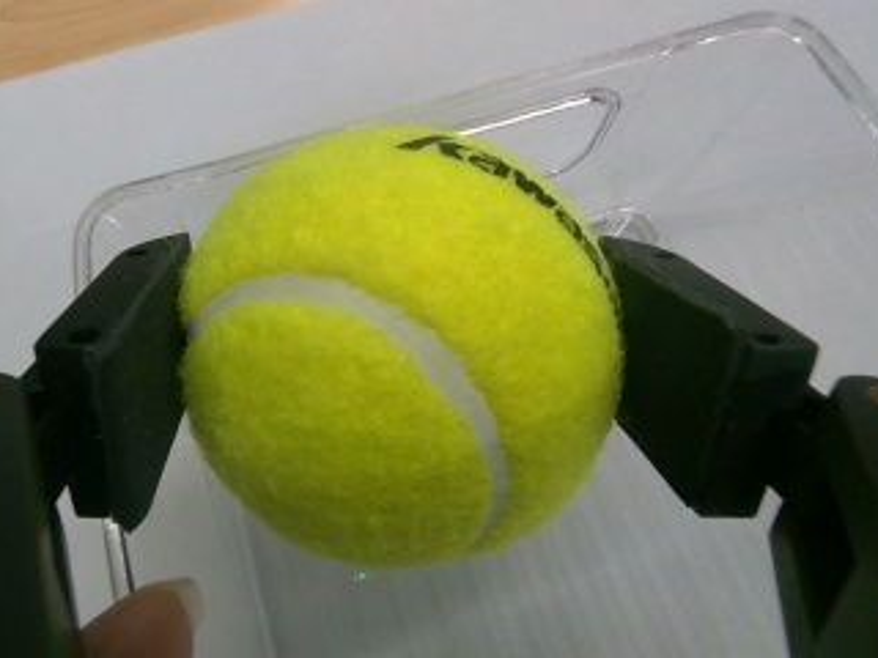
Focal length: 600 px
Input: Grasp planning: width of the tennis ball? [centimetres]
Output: Maybe 6.5 cm.
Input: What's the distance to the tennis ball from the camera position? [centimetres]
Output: Estimated at 7.7 cm.
